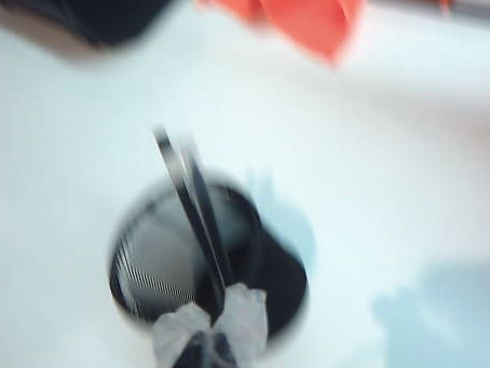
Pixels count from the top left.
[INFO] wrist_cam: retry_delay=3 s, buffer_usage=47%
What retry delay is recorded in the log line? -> 3 s
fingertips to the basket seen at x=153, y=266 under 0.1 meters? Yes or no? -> no
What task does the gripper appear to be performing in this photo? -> Placing or retrieving slender items
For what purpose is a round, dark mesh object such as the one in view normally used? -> It is normally used to hold pens and other stationery on a desk.
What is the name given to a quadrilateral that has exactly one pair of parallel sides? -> Such a quadrilateral is called a trapezoid, or a trapezium in British usage.
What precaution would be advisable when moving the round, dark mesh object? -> Keep it upright
